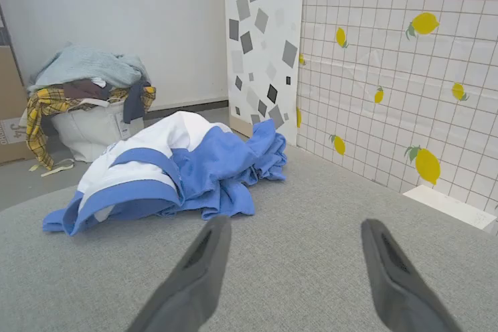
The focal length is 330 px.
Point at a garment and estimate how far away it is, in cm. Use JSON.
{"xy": [79, 62], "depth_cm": 123.5}
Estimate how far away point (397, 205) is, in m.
0.433
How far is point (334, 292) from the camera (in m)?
0.283
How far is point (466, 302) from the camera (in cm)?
27.9
